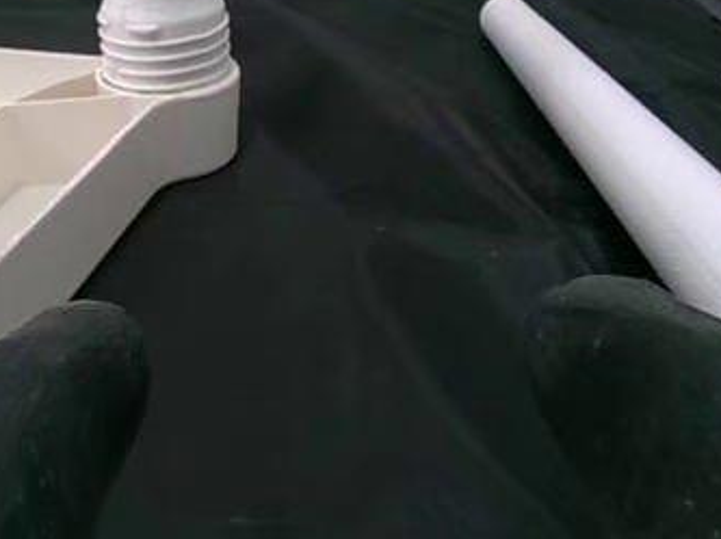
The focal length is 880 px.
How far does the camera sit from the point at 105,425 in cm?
8.1

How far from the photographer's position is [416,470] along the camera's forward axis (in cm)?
19.9

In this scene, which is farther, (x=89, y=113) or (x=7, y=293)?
(x=89, y=113)

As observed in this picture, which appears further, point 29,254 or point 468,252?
point 468,252

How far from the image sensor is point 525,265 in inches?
10.90

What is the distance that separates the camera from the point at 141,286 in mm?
259

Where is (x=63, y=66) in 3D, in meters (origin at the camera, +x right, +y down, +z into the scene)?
(-0.109, -0.075, 0.311)

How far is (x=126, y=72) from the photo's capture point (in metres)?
0.302

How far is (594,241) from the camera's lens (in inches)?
11.36

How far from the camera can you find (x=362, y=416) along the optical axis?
214 mm

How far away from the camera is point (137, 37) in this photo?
0.976 ft

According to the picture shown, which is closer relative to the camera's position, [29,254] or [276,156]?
[29,254]

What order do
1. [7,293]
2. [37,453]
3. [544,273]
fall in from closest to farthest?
[37,453], [7,293], [544,273]

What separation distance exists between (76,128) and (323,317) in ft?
0.387

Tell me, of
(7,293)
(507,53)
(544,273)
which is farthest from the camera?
(507,53)

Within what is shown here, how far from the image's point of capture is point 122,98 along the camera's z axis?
29.6 centimetres

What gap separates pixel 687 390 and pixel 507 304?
7.27 inches

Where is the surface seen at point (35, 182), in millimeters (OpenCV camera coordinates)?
(-115, -31, 299)

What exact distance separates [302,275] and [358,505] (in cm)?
9.5

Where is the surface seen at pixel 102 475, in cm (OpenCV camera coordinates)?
(-2.4, 1.9, 8.0)

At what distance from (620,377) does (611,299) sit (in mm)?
12

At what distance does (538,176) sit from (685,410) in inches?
10.18

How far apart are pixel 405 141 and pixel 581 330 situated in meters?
0.264
